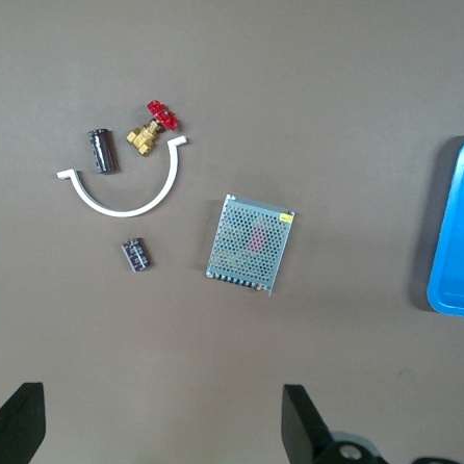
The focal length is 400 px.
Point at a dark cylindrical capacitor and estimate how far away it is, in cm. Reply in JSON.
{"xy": [100, 137], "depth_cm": 58.0}
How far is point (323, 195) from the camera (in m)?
0.606
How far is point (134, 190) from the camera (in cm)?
62.0
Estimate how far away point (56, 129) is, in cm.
60.9
